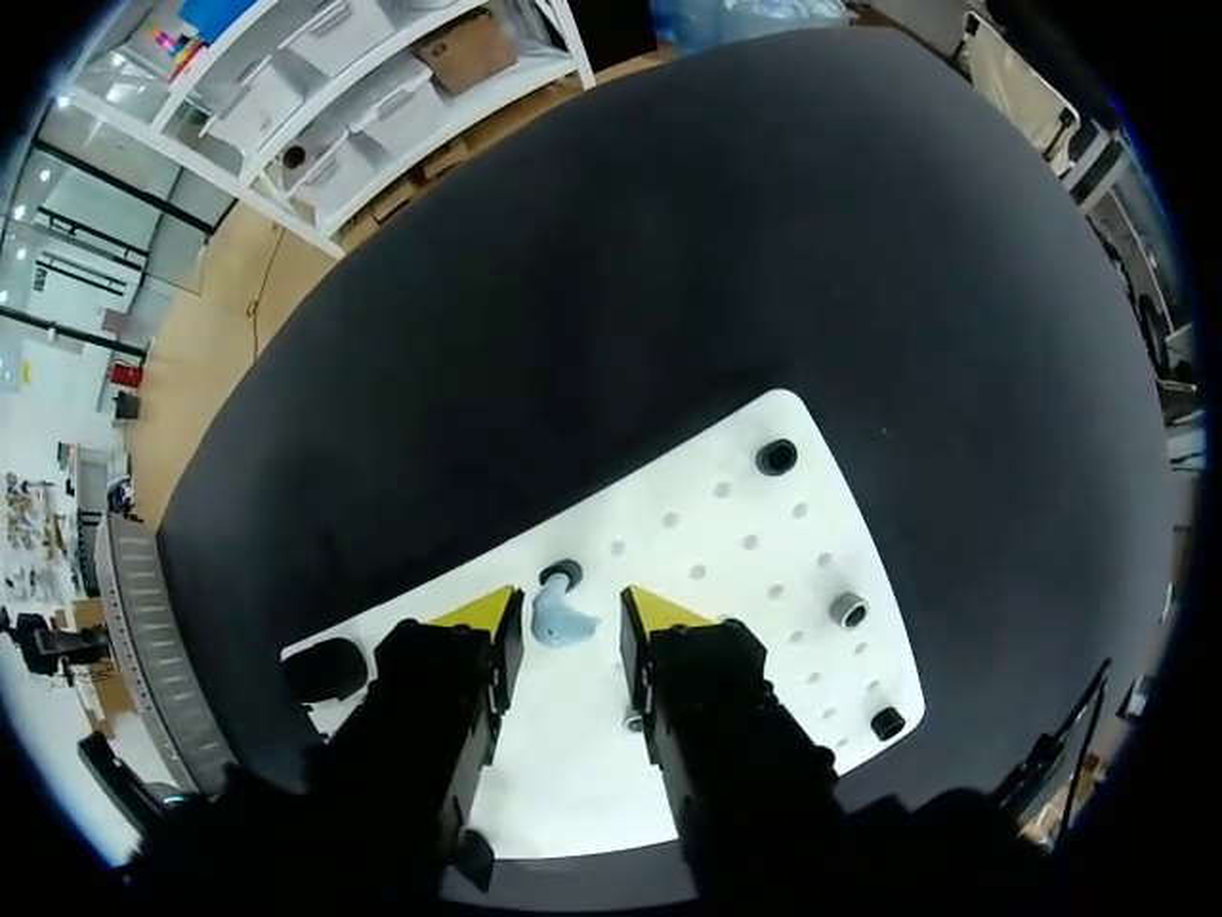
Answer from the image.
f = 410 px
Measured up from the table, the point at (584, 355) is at 0.0 inches.
